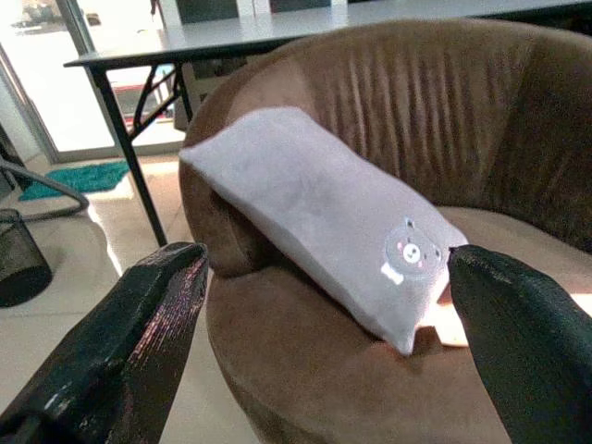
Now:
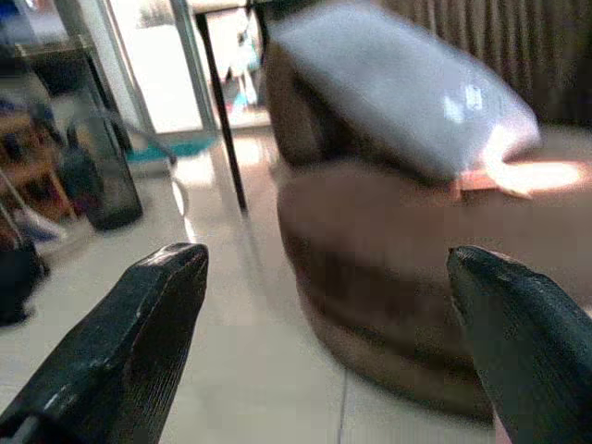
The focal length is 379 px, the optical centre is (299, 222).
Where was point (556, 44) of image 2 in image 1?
[477, 136]
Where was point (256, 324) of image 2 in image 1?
[194, 426]
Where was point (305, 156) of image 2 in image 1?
[232, 270]
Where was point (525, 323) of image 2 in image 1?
on the gripper
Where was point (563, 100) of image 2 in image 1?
[485, 187]
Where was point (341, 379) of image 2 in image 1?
out of view
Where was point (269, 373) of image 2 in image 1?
out of view
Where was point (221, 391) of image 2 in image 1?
out of view
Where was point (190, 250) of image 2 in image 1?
on the gripper
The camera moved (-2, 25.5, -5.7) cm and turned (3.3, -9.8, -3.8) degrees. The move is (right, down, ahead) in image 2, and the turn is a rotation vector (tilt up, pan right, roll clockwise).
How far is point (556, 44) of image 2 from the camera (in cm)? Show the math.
Match in image 1: (477, 136)
Lens distortion: small
Without the rotation = (477, 136) rotated by (-3.3, 9.8, 3.8) degrees = (567, 166)
Shift in y = 166 − 44 = 122 px
Pixels from centre = 166 − 222 = -56 px
Depth = (focal length × move down − pixels from centre × move ahead) ÷ shift = (379 × 25.5 − (-56) × (-5.7)) ÷ 122 = (9664.5 − 319.2) ÷ 122 = 9345.3 ÷ 122 = 76.6 cm
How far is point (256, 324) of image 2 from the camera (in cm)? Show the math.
Match in image 1: (194, 426)
Lens distortion: small
Without the rotation = (194, 426) rotated by (-3.3, 9.8, 3.8) degrees = (245, 442)
Shift in y = 442 − 324 = 118 px
Pixels from centre = 442 − 222 = 220 px
Depth = (focal length × move down − pixels from centre × move ahead) ÷ shift = (379 × 25.5 − 220 × (-5.7)) ÷ 118 = (9664.5 − (-1254)) ÷ 118 = 10918.5 ÷ 118 = 92.5 cm
